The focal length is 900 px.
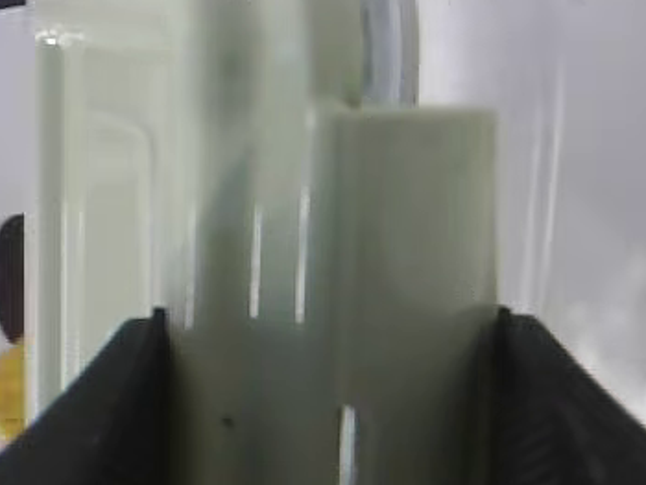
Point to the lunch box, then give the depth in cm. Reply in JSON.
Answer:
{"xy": [220, 139], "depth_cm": 10.2}

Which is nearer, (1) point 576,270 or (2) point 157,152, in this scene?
(2) point 157,152

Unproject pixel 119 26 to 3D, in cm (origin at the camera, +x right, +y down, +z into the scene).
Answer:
(-2.8, -3.0, 12.3)

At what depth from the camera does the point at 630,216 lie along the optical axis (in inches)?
7.25

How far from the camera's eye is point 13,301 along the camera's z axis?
344mm

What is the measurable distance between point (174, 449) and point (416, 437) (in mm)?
29

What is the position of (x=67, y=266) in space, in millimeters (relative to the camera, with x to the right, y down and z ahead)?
(-42, 4, 149)

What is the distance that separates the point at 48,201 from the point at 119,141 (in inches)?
1.12

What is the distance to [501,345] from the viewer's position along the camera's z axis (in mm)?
107

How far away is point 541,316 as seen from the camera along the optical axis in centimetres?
20.9

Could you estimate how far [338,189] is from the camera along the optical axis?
0.307 feet

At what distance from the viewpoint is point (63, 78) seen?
14.3 cm

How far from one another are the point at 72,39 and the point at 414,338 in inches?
2.94

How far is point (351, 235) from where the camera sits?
0.309 feet

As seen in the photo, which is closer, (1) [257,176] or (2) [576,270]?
(1) [257,176]

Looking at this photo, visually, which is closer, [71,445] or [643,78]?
[71,445]

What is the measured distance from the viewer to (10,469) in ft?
0.271
